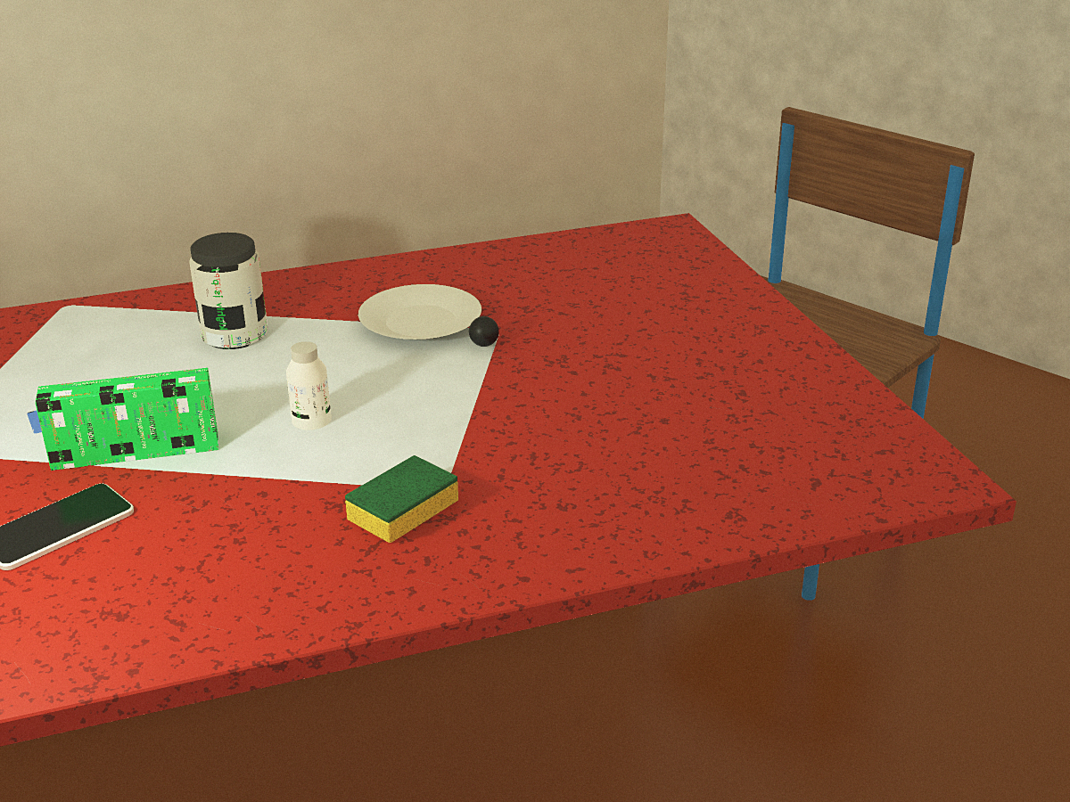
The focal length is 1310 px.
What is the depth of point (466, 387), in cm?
163.6
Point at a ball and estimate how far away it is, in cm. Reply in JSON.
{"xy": [483, 331], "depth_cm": 170.2}
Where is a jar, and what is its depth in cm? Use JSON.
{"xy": [228, 290], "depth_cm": 167.8}
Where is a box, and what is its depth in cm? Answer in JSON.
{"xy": [127, 418], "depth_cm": 146.8}
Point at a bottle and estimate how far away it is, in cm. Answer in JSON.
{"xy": [308, 388], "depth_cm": 152.3}
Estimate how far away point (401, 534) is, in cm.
136.4
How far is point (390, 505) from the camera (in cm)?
136.0
